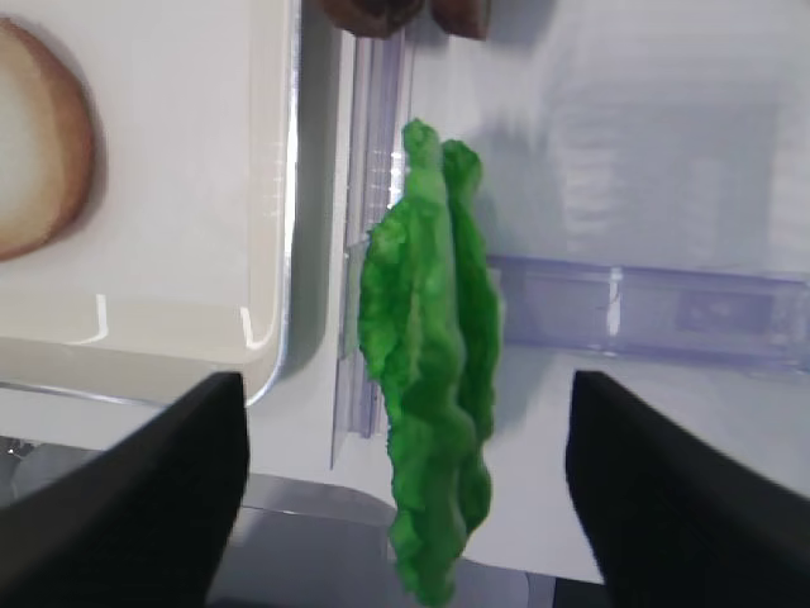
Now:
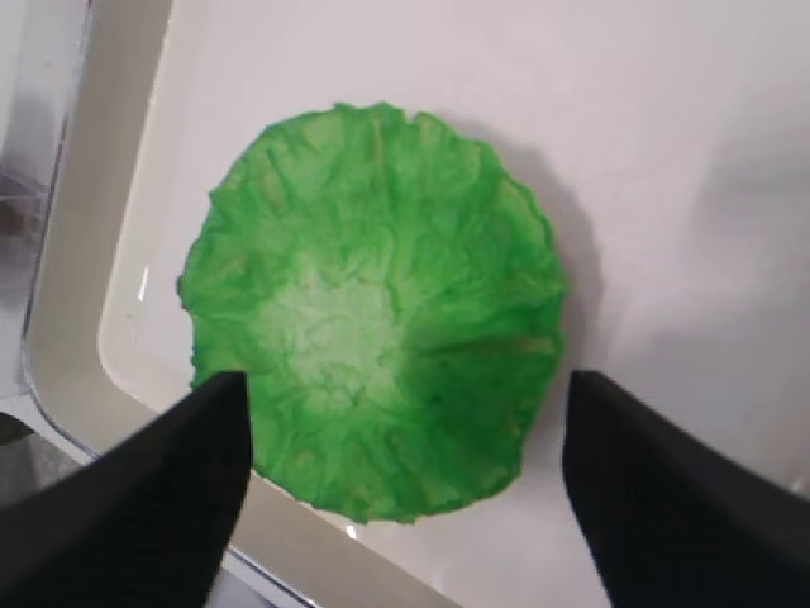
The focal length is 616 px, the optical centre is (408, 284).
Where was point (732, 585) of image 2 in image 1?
on the gripper
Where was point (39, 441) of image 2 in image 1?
out of view
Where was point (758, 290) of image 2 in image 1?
[206, 29]
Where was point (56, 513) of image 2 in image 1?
on the gripper
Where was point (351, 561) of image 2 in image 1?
[30, 353]
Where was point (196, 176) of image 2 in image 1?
out of view
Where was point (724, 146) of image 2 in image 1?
out of view
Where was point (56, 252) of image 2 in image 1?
out of view
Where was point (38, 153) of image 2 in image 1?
out of view
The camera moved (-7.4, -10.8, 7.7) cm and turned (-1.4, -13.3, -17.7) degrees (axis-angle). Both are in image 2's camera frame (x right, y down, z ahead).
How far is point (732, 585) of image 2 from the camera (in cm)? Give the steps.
Match in image 1: it moves with the camera, so can't triangulate
Estimated depth ~ 6.4 cm
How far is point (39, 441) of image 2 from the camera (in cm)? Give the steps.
Match in image 1: out of view, so can't triangulate
Estimated depth ~ 27.5 cm
